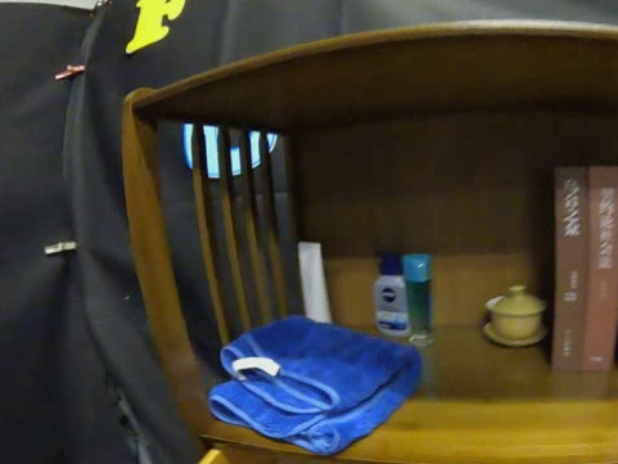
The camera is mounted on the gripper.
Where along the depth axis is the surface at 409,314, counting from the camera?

The surface at 409,314 sits 21.6 inches from the camera.

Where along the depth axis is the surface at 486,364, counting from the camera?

The surface at 486,364 sits 17.3 inches from the camera.

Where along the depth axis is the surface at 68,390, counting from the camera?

The surface at 68,390 sits 45.3 inches from the camera.

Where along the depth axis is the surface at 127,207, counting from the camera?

The surface at 127,207 sits 14.1 inches from the camera.

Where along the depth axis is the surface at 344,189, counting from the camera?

The surface at 344,189 sits 25.1 inches from the camera.

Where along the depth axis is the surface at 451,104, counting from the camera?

The surface at 451,104 sits 19.4 inches from the camera.

